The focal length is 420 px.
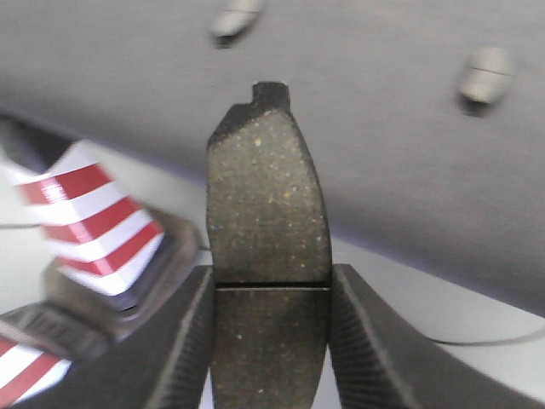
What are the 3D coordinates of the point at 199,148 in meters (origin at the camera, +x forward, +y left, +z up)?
(0.416, 0.071, 0.042)

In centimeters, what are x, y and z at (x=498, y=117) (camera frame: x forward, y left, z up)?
(42.0, -22.5, 7.3)

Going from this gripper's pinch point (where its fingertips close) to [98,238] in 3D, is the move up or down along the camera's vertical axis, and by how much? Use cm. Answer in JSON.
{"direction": "down", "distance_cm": 6.4}

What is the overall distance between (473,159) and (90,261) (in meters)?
0.733

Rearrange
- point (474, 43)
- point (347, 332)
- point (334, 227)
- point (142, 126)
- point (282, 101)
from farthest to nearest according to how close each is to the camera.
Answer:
1. point (474, 43)
2. point (142, 126)
3. point (334, 227)
4. point (282, 101)
5. point (347, 332)

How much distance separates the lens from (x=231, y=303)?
116mm

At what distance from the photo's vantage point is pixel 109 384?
0.208ft

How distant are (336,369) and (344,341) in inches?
0.43

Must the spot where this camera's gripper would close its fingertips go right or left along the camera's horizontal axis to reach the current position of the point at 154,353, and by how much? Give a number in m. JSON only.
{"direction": "left", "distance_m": 0.020}

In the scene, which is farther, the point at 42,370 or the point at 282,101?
the point at 42,370

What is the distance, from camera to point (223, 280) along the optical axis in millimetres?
117

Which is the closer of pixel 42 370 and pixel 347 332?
pixel 347 332

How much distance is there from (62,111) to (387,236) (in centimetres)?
36.1

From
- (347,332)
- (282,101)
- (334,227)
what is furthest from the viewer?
(334,227)

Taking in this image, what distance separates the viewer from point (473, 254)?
0.343 m

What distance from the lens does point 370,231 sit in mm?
358

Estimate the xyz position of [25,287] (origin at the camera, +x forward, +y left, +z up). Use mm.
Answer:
(1085, 628, -248)

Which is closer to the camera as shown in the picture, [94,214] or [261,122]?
[261,122]

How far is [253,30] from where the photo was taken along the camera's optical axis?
51.2cm

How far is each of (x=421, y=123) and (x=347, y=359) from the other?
363 millimetres

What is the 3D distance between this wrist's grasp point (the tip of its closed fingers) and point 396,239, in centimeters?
25.6

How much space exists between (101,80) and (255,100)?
413 mm

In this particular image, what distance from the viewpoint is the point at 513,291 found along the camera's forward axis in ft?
1.084

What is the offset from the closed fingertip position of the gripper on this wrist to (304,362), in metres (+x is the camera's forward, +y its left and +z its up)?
(0.002, -0.009, -0.020)

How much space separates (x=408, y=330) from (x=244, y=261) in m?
0.048

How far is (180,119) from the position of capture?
0.438m

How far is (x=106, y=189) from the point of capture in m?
0.851
